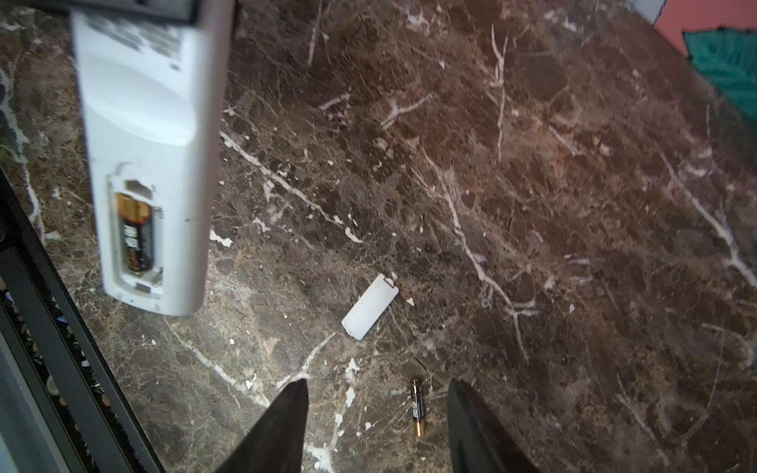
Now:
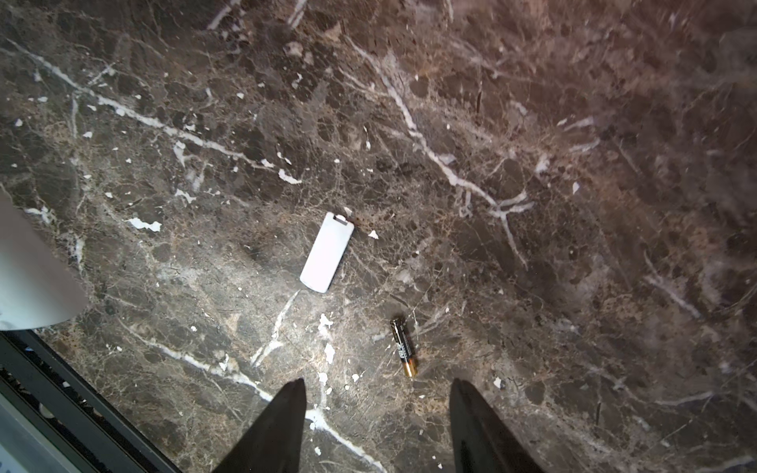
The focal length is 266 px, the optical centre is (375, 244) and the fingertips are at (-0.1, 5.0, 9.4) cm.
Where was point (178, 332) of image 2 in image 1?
[215, 341]
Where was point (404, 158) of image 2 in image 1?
[447, 248]
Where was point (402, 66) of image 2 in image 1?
[458, 180]
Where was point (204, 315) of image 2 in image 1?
[246, 331]
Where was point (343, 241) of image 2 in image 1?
[386, 301]
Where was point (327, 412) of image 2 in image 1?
[334, 454]
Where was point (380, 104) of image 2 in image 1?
[437, 202]
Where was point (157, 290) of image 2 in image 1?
[209, 297]
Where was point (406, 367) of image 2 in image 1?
[416, 427]
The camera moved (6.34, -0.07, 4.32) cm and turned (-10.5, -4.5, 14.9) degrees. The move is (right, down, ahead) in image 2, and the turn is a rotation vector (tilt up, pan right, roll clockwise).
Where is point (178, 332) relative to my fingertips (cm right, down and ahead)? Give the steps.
Same point in image 1: (215, 341)
Lens distortion: small
Without the rotation = (215, 341) rotated by (10.5, 4.5, -14.9) degrees = (271, 318)
Parallax in x = 271 - 178 = 93 px
Pixels from centre = 271 - 375 = -104 px
Depth = (focal length * move right - pixels from centre * move ahead) / parallax = (266 * 6.34 - (-104) * 4.32) / 93 = (1686.44 - (-449.28)) / 93 = 2135.72 / 93 = 23.0 cm
Right of the camera ~ -17.2 cm
Down from the camera ~ 7.1 cm
Offset = (right, down, depth) - fingertips = (-17.2, 7.1, 23.0) - (-0.1, 5.0, 9.4) = (-17.1, 2.1, 13.6) cm
Is that point where the fingertips would close? no
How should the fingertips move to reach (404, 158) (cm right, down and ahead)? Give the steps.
Same point in image 1: (447, 248)
Lens distortion: small
Without the rotation = (447, 248) rotated by (10.5, 4.5, -14.9) degrees = (464, 176)
Parallax in x = 464 - 404 = 60 px
Pixels from centre = 464 - 375 = 89 px
Depth = (focal length * move right - pixels from centre * move ahead) / parallax = (266 * 6.34 - 89 * 4.32) / 60 = (1686.44 - 384.48) / 60 = 1301.96 / 60 = 21.7 cm
Right of the camera ~ 2.4 cm
Down from the camera ~ -6.6 cm
Offset = (right, down, depth) - fingertips = (2.4, -6.6, 21.7) - (-0.1, 5.0, 9.4) = (2.5, -11.6, 12.3) cm
Is that point where the fingertips would close? no
